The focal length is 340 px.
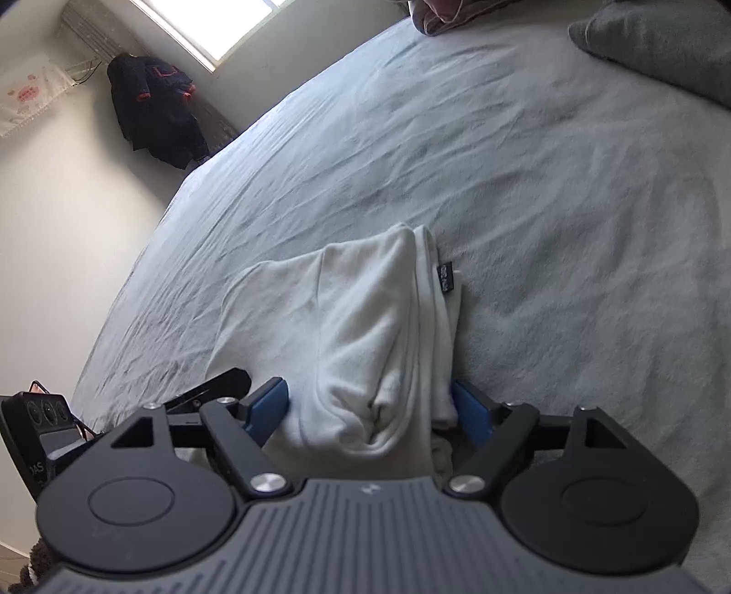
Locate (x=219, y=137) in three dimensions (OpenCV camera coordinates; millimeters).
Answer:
(-1201, -1332, 2322)

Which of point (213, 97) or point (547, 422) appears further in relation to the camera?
point (213, 97)

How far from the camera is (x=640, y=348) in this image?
0.108 meters

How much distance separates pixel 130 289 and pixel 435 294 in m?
1.240

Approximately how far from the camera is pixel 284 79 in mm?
2066

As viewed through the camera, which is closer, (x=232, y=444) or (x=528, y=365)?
(x=232, y=444)

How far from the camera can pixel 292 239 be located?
0.363m

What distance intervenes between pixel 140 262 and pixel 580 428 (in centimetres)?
152.1

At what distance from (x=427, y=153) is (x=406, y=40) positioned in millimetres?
652

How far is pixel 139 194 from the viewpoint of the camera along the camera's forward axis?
200.5cm

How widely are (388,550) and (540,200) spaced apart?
8.01 inches

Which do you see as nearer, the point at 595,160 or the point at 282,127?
the point at 595,160

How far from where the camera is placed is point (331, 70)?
1.031 m

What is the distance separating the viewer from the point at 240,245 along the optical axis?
0.464m

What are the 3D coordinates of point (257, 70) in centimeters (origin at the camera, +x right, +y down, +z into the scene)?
(-82.9, -173.5, 199.6)

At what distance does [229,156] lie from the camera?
1181mm

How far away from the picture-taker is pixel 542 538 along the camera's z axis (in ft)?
0.129

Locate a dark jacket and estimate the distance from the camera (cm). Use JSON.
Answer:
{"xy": [156, 114], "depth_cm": 182.3}
